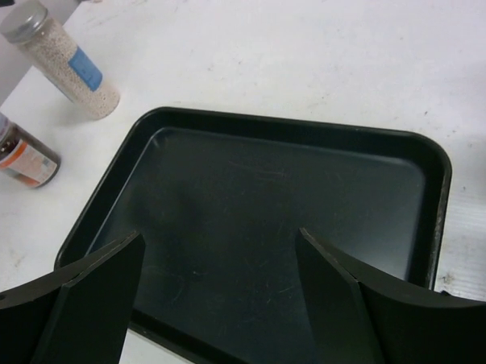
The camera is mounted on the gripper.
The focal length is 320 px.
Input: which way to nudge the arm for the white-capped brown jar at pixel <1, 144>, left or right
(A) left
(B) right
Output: A
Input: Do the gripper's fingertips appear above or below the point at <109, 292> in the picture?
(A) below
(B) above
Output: B
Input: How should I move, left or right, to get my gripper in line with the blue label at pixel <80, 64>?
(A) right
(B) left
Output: B
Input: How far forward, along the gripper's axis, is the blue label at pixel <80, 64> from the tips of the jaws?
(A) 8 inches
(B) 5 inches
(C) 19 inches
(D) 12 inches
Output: D
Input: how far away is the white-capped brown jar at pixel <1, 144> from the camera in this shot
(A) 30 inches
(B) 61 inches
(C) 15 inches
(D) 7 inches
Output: C
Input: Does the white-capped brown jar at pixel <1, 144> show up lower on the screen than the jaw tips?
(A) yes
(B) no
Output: B
